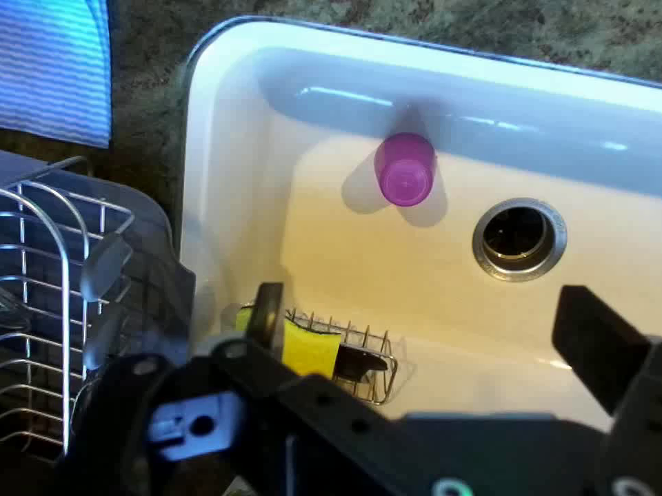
Locate the yellow sponge with one point.
Answer:
column 309, row 348
Which is farther from the spot the photo was taken from, the surface at column 158, row 184 or the surface at column 580, row 367?
Answer:
The surface at column 158, row 184.
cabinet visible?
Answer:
No.
